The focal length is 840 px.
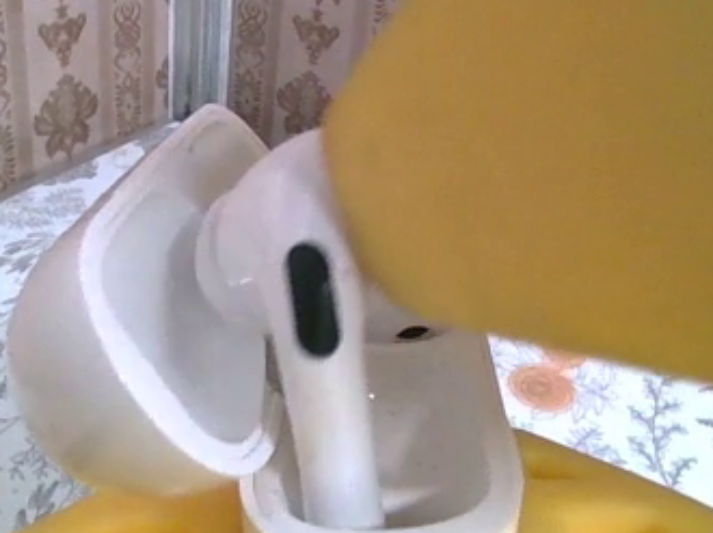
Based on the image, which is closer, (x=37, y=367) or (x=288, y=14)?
(x=37, y=367)

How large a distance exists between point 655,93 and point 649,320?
0.011 metres

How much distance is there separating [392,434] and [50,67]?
65.6 centimetres

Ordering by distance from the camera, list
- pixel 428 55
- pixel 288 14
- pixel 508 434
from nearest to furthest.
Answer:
pixel 428 55 → pixel 508 434 → pixel 288 14

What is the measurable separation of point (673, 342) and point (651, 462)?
46.5 cm

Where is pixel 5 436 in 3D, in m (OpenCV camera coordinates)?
(-0.176, 0.085, 0.434)

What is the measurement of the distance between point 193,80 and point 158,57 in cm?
4.0

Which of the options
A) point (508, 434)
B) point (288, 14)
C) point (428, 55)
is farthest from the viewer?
point (288, 14)

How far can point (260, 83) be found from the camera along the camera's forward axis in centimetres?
77.7

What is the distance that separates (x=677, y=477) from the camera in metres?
0.464

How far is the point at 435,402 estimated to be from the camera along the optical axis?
7.3cm

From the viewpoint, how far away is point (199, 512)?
0.234ft

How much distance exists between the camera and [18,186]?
0.660 m

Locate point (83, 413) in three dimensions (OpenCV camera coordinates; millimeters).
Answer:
(-17, 9, 54)

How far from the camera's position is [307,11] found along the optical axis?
715 millimetres

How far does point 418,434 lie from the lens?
0.070 meters

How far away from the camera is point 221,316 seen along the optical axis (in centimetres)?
6.7

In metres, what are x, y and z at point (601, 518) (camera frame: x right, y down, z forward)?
(0.020, 0.021, 0.072)

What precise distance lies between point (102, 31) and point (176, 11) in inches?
3.44

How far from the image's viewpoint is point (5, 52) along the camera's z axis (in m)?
0.609

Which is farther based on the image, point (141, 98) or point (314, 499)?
point (141, 98)

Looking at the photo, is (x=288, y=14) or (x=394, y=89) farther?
(x=288, y=14)

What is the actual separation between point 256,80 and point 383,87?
75.6 centimetres
